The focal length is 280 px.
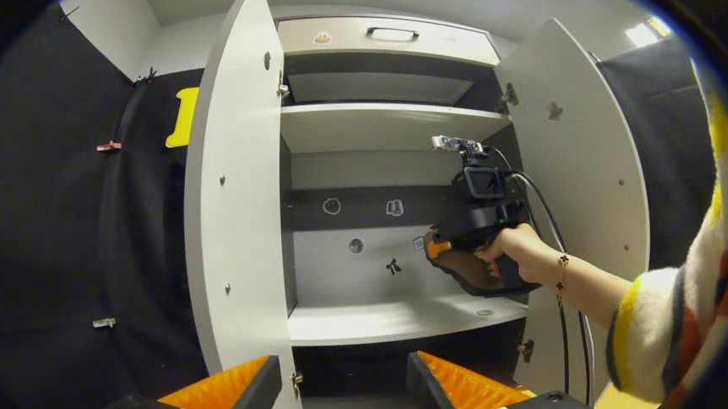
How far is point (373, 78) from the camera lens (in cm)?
62.1

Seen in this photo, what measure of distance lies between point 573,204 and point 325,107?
471 mm

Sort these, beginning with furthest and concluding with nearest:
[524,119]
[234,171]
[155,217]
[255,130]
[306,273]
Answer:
[155,217]
[306,273]
[524,119]
[255,130]
[234,171]

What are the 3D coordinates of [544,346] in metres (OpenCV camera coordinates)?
(0.344, 0.281, 0.352)

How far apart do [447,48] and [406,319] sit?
2.200ft

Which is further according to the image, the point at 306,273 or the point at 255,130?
the point at 306,273

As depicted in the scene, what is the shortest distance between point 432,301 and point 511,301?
0.194 m

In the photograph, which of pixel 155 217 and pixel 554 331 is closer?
pixel 554 331

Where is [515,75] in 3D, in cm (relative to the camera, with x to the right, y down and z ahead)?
(31.8, -31.3, 44.5)

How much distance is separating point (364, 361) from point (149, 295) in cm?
81.2

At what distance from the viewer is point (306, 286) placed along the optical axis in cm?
67.0

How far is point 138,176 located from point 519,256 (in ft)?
3.868

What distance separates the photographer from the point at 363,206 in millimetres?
713

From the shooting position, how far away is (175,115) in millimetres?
866

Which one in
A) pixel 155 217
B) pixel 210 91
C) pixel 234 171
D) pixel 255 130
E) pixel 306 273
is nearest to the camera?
pixel 210 91

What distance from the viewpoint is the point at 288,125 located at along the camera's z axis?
523mm

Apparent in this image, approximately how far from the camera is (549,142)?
0.391 meters

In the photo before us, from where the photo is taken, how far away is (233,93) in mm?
236

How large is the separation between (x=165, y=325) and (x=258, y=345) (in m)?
0.846

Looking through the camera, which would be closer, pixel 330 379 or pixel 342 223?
pixel 330 379

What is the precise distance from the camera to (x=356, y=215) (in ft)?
2.326

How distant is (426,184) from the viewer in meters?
0.732

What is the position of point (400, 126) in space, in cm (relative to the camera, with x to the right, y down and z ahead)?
(8.0, -19.3, 56.2)
